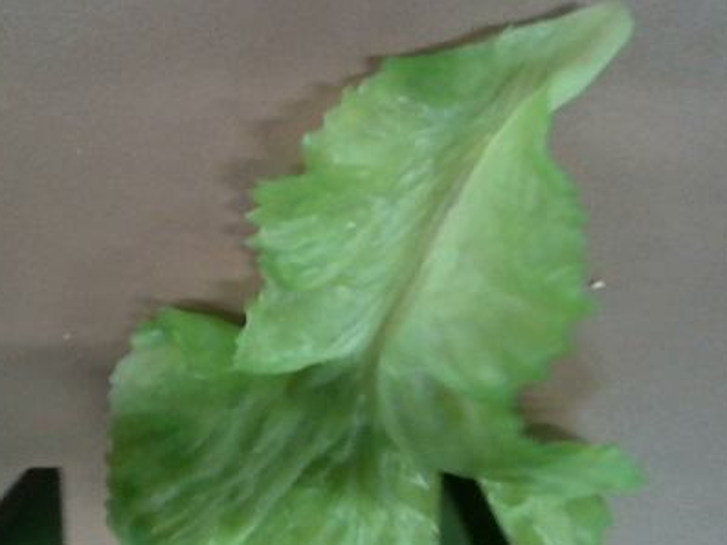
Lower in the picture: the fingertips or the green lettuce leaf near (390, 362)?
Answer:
The fingertips are lower in the picture.
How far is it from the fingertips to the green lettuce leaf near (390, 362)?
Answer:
Around 50 mm to the green lettuce leaf near (390, 362).
